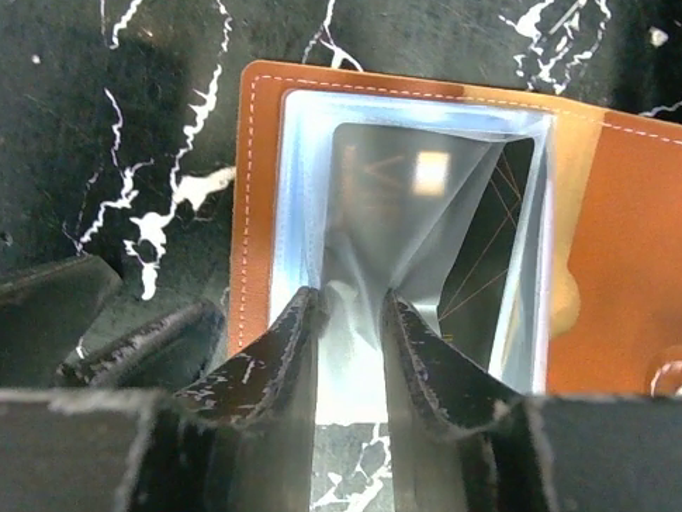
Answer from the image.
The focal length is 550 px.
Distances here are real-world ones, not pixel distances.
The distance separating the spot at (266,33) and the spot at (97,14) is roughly 4.1 centimetres.
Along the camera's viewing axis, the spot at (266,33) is 13.9 centimetres out.
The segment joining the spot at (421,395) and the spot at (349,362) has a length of 7.5 centimetres.
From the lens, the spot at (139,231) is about 15.5 centimetres away.
